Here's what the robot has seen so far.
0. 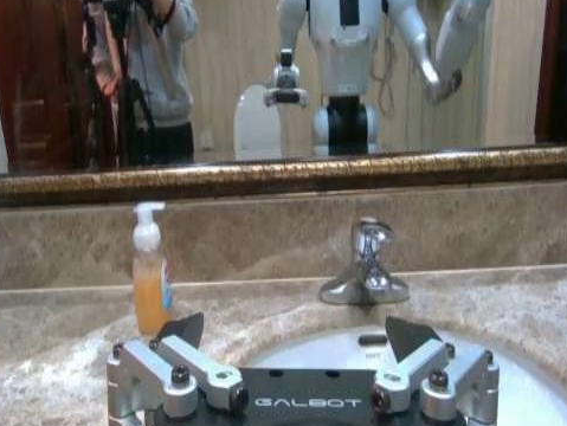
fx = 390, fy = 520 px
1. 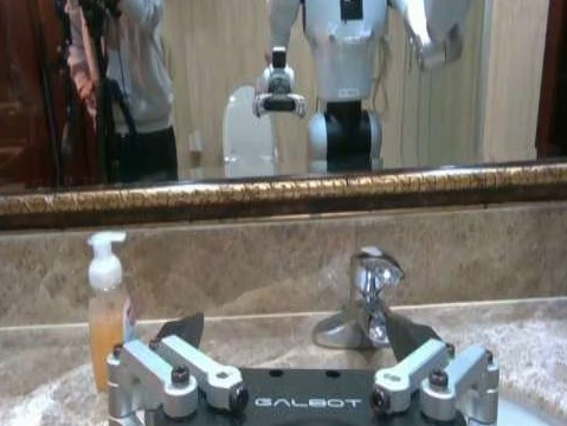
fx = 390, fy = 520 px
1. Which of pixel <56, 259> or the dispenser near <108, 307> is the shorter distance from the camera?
The dispenser near <108, 307>.
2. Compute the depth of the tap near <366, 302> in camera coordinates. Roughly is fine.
0.43 meters.
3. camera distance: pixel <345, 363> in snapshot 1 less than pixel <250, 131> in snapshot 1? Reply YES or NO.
YES.
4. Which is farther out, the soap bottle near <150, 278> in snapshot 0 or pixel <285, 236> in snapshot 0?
Pixel <285, 236> in snapshot 0.
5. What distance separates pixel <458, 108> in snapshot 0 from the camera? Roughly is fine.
1.95 meters.
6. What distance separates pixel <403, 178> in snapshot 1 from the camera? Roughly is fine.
0.48 meters.
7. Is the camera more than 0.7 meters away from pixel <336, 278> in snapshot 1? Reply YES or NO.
NO.
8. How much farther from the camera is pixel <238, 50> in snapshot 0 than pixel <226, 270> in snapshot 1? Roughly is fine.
1.49 meters.
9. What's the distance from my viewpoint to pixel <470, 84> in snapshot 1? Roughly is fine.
1.80 meters.
